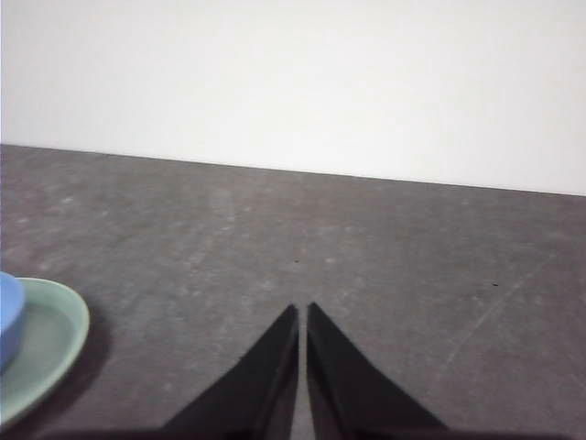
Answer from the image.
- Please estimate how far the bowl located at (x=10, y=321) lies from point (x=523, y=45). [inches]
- 27.9 in.
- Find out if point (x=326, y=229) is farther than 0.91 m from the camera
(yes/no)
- No.
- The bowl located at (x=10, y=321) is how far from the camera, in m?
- 0.308 m.
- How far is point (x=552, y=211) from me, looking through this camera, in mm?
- 643 mm.
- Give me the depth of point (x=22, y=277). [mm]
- 456 mm.
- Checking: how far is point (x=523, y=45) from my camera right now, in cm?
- 61.3 cm.
